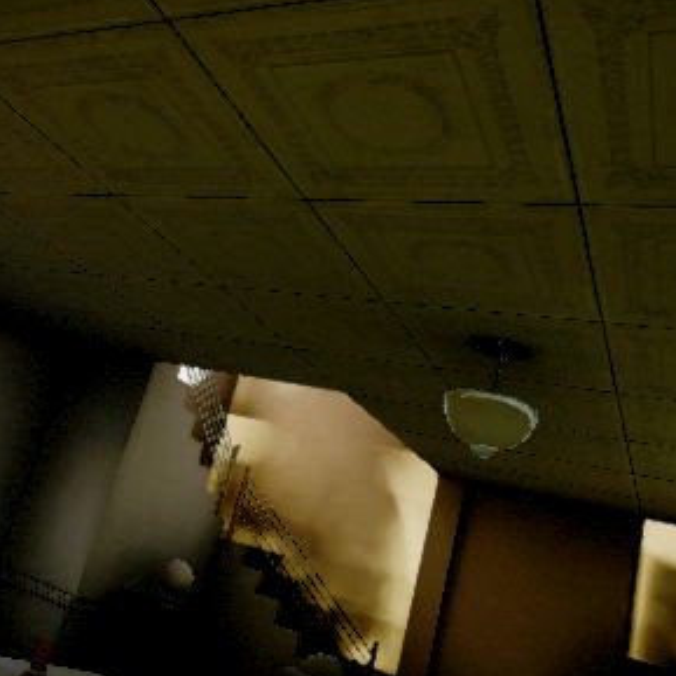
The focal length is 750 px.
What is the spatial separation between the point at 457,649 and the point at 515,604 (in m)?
0.74

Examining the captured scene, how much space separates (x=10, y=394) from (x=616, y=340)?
202 inches

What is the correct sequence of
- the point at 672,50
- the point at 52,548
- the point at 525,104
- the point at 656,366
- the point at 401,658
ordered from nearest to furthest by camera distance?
the point at 672,50, the point at 525,104, the point at 656,366, the point at 52,548, the point at 401,658

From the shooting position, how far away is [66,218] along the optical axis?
378cm

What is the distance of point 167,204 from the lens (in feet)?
10.8

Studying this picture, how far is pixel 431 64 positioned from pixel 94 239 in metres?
2.55

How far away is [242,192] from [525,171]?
115 cm

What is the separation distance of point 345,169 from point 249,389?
7361 millimetres

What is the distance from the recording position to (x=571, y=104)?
204cm

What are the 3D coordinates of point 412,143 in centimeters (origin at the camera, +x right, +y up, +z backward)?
(22, 62, -239)

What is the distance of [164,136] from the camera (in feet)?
8.89

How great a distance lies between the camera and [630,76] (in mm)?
1897

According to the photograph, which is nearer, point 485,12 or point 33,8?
point 485,12

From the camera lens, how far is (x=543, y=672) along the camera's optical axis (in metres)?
7.49

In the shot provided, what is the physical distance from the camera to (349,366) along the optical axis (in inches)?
202

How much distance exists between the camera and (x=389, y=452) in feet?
28.9

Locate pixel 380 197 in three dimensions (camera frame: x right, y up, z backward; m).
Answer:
(0.14, 0.52, -2.77)

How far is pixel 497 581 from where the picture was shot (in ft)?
26.0

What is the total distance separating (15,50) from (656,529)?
7182 millimetres

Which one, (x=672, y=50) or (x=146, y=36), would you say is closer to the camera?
(x=672, y=50)

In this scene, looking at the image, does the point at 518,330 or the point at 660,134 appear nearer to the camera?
the point at 660,134

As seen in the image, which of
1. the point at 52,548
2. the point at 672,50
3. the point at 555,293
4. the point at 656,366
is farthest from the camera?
the point at 52,548

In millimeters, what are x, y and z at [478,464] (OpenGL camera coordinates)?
(1266, -1167, -7285)
